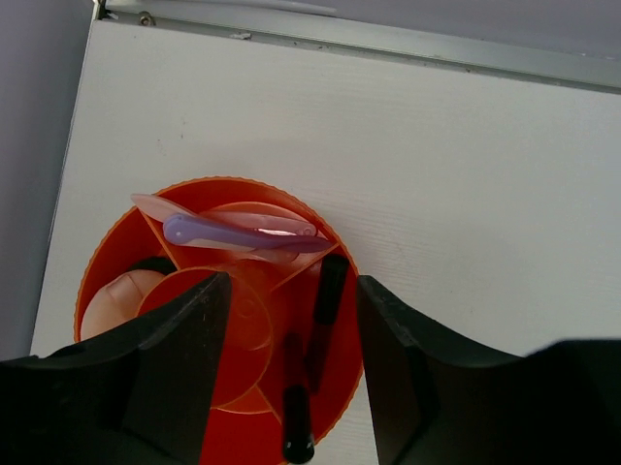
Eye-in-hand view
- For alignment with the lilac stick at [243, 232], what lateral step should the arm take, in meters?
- 0.030 m to the left
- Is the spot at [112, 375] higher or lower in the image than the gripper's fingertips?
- lower
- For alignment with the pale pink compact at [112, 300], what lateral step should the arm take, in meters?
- 0.092 m to the left
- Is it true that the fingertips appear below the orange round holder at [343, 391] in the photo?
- no
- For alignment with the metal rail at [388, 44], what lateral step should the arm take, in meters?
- 0.067 m to the right
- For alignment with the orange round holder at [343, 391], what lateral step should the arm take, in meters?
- 0.025 m to the right
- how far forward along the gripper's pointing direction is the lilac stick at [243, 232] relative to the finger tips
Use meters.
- 0.053 m
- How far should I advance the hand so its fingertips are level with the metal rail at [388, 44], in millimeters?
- 216 mm
